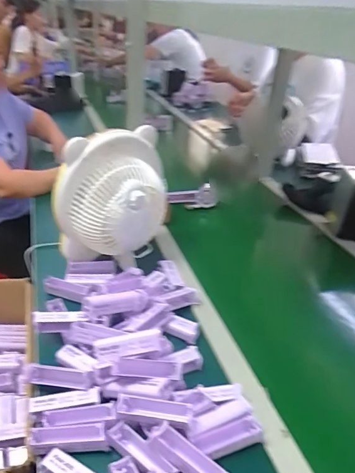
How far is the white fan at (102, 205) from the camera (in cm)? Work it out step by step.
Opposite edges: (123, 129), (123, 269)
Real size: about 28.7 cm
Size in the image = 269 - 129 = 140 px
Focal length: about 400 px
Depth = focal length * real size / size in the image = 400 * 28.7 / 140 = 82.0 cm
